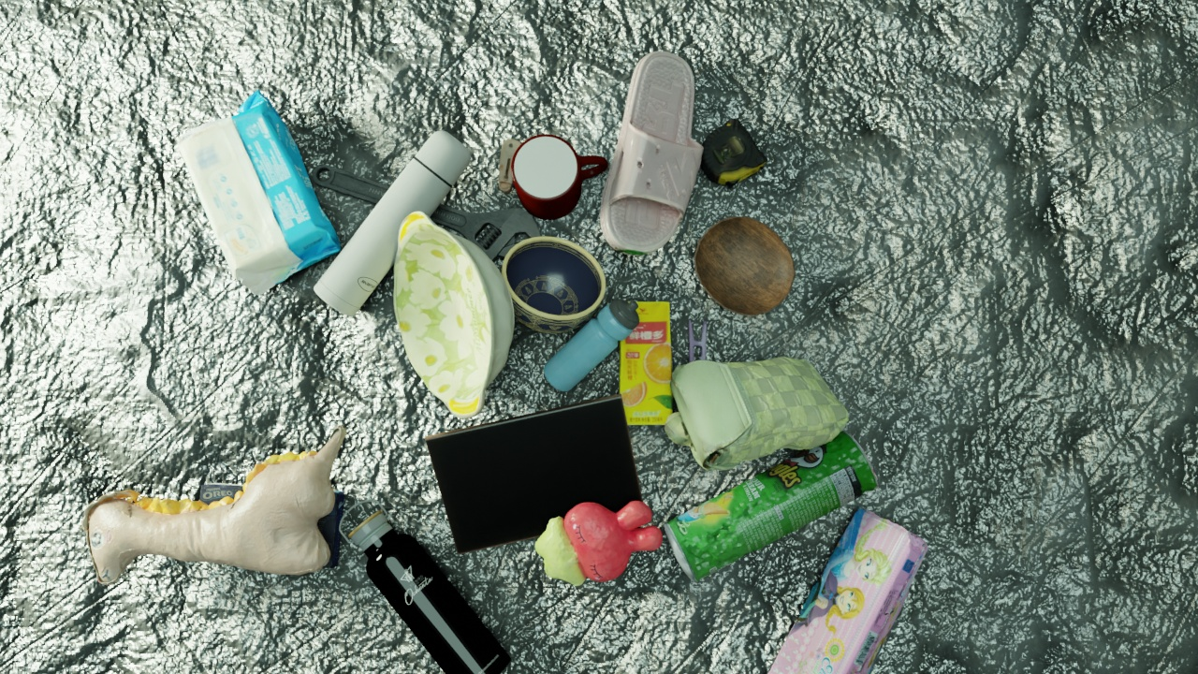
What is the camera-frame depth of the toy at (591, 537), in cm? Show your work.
Edges: (535, 542), (661, 542)
Real size parallel to the image plane ≈ 13.5 cm
Apparent size = 661 − 535 = 126 px
Focal length ≈ 860 px
Distance from the camera = focal length × real size / apparent size = 860 × 13.5 / 126 = 92.1 cm
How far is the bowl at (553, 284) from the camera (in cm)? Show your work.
Edges: (502, 275), (604, 275)
Real size parallel to the image plane ≈ 11.1 cm
Apparent size = 604 − 502 = 102 px
Distance from the camera = focal length × real size / apparent size = 860 × 11.1 / 102 = 93.6 cm
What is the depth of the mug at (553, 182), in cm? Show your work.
Edges: (571, 145), (522, 206)
Real size parallel to the image plane ≈ 8.5 cm
Apparent size = √((571 − 522)² + (206 − 145)²) = 78 px
Distance from the camera = focal length × real size / apparent size = 860 × 8.5 / 78 = 93.7 cm
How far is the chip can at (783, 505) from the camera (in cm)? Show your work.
Edges: (674, 554), (865, 455)
Real size parallel to the image plane ≈ 22.8 cm
Apparent size = √((865 − 674)² + (554 − 455)²) = 215 px
Distance from the camera = focal length × real size / apparent size = 860 × 22.8 / 215 = 91.2 cm
